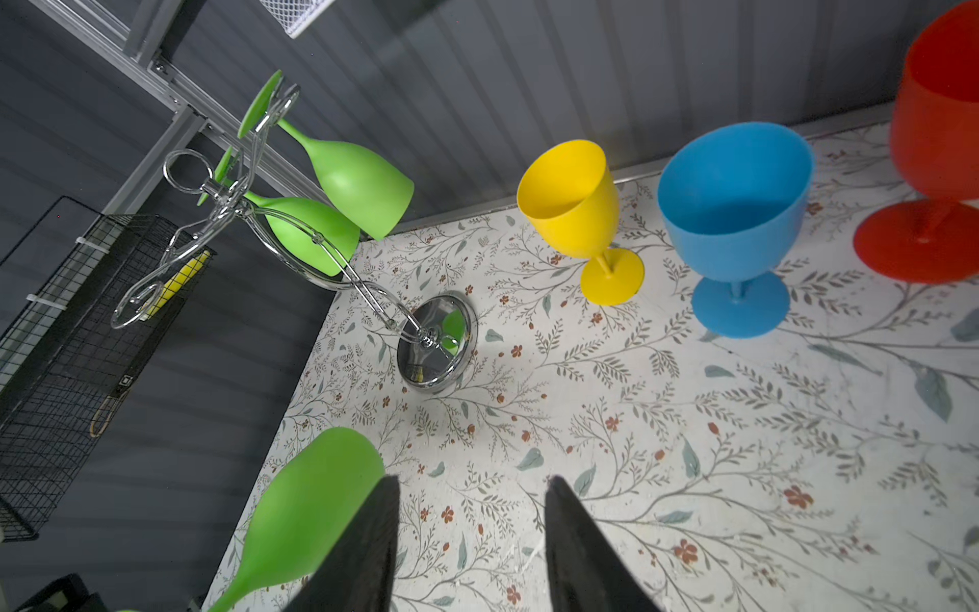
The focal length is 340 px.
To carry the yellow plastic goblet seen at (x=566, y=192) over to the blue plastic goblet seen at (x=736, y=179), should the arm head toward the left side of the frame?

No

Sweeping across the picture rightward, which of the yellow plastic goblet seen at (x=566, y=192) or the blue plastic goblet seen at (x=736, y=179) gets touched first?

The yellow plastic goblet

